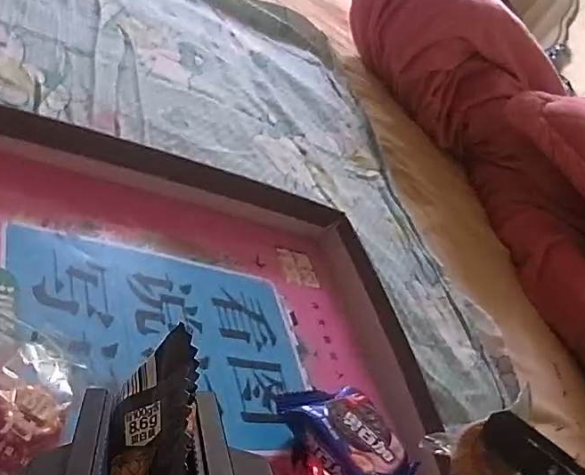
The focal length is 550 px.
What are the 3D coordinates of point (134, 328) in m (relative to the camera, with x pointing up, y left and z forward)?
(-0.042, 0.073, 0.244)

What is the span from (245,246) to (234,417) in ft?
0.41

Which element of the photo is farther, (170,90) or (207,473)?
(170,90)

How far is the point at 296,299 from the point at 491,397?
224mm

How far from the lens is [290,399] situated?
25.7cm

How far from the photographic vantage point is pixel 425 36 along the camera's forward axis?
0.79m

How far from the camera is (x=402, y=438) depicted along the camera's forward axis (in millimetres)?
310

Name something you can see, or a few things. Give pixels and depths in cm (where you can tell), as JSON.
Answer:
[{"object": "clear-wrapped red candy", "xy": [6, 421]}, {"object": "red quilt", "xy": [567, 154], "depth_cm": 71.7}, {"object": "blue packet", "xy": [353, 443], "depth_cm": 25.1}, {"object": "shallow dark tray", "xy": [131, 140]}]

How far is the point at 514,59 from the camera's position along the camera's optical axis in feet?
2.66

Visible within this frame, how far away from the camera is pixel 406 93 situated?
847mm

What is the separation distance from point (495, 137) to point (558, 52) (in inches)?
96.67

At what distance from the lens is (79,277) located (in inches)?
9.58

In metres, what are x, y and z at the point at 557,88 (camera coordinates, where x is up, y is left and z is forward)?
(0.259, -0.483, 0.872)

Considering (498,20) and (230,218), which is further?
(498,20)

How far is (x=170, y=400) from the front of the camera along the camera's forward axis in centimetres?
9.7

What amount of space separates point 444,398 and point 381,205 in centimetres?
21.9

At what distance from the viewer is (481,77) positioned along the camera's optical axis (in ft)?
2.66

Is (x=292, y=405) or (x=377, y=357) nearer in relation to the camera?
(x=292, y=405)
